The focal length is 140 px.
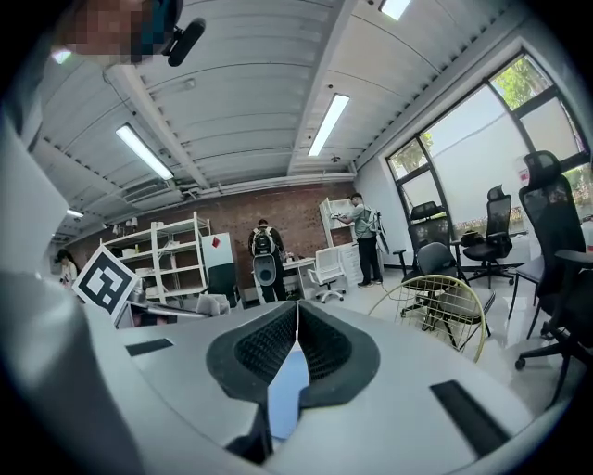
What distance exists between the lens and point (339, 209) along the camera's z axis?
3136 millimetres

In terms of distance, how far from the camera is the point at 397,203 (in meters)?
2.530

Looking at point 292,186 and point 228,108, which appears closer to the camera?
point 228,108

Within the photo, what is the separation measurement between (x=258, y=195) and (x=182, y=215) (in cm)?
180.7

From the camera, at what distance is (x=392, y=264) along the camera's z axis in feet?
9.432

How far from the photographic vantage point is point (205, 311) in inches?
6.79

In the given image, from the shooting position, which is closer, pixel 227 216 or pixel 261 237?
pixel 261 237

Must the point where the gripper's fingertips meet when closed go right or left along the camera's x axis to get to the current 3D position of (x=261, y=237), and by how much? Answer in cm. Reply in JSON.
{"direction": "left", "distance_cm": 51.0}

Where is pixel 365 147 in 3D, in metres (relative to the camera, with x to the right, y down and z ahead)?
(1.502, -1.902, 2.687)

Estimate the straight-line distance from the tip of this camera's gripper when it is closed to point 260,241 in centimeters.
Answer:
190.7

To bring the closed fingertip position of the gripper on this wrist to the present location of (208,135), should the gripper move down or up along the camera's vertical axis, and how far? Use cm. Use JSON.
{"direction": "up", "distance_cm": 146.7}

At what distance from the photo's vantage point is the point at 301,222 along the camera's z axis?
3178 mm

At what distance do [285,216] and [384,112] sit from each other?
2.798 metres

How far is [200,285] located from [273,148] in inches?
118.99

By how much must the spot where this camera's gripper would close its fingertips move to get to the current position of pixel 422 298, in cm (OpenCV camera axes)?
(142.1, 69.8, 108.7)

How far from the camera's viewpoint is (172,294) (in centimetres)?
184.6

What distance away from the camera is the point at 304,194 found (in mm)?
3306

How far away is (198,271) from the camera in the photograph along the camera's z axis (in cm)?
248.1

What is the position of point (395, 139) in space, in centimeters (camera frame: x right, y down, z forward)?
(184.2, -176.0, 207.1)

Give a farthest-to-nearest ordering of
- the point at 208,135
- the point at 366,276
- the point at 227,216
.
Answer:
the point at 227,216
the point at 366,276
the point at 208,135

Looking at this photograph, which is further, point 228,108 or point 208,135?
point 208,135

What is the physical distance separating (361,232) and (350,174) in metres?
1.686

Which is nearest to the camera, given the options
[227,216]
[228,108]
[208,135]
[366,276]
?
[228,108]

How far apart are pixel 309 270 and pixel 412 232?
5.341 feet

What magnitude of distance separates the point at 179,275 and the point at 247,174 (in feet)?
8.711

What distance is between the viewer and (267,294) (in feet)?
6.435

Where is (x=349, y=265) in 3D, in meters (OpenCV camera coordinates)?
(0.989, 0.648, 2.569)
